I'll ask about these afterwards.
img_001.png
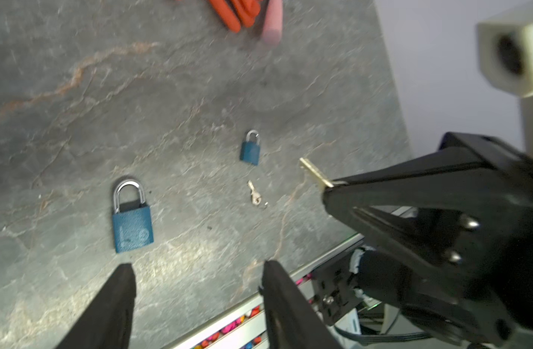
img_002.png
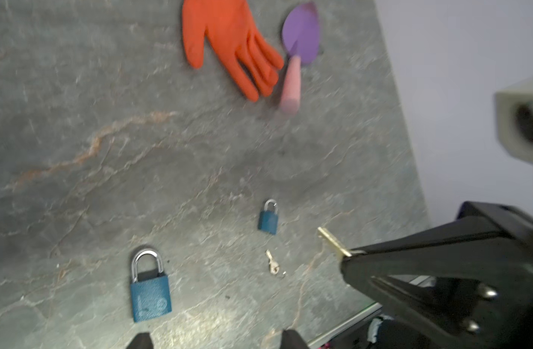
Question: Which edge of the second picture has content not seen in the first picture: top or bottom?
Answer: Top

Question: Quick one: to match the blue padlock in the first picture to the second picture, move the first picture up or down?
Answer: Down

